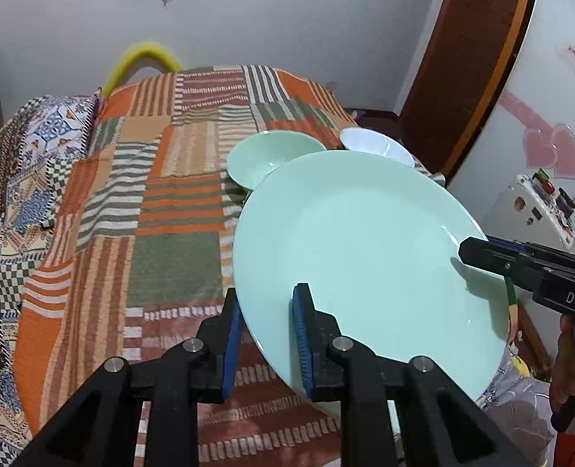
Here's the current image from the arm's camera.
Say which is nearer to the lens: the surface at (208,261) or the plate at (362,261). plate at (362,261)
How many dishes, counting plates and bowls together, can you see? Three
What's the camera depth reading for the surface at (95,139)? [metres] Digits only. 0.474
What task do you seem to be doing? Moving dishes on a bed
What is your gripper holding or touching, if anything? The gripper is holding a pale mint-green plate.
